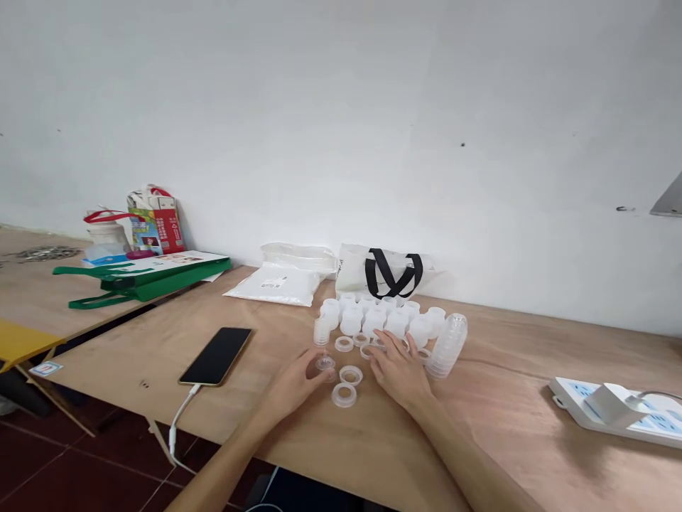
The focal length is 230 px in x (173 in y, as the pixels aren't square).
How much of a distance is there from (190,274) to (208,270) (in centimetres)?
6.6

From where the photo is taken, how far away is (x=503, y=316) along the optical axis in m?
0.724

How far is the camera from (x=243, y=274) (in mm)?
821

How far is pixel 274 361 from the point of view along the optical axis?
46.8 centimetres

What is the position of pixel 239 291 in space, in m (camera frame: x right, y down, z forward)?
(-0.316, 0.147, 0.693)

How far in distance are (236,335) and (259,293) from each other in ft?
0.625

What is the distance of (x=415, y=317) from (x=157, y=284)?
732 mm

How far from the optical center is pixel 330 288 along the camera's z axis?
79.8 cm

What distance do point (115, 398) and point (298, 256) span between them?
60.7cm

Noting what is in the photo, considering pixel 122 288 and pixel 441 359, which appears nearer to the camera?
pixel 441 359

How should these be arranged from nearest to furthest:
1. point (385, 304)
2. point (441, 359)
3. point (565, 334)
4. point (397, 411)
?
1. point (397, 411)
2. point (441, 359)
3. point (385, 304)
4. point (565, 334)

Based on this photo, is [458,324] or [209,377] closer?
[458,324]

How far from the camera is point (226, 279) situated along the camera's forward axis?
31.09 inches

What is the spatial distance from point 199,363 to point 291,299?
0.298 metres

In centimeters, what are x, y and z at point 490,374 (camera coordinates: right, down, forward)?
(31.4, 33.1, 48.0)

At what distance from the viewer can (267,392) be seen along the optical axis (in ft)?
1.119

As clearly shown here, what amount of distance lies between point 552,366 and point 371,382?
43.2 centimetres

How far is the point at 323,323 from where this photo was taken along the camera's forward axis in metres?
0.510

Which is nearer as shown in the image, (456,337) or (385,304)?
(456,337)

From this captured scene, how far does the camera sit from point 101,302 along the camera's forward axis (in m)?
0.617

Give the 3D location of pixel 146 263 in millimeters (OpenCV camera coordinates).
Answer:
(-624, 35, 710)

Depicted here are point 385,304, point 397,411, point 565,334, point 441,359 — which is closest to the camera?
point 397,411

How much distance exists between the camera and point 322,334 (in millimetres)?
517
